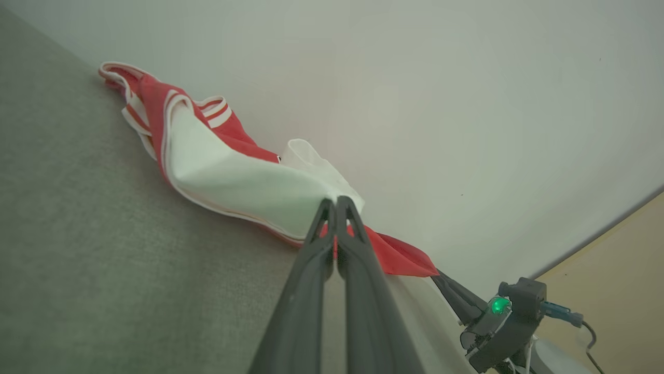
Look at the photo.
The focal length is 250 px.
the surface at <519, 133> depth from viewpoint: 57.7 cm.
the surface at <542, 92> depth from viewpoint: 52.2 cm.
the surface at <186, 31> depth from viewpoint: 31.8 cm.
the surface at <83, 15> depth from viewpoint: 27.6 cm.
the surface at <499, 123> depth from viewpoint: 54.9 cm.
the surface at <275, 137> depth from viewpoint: 44.2 cm.
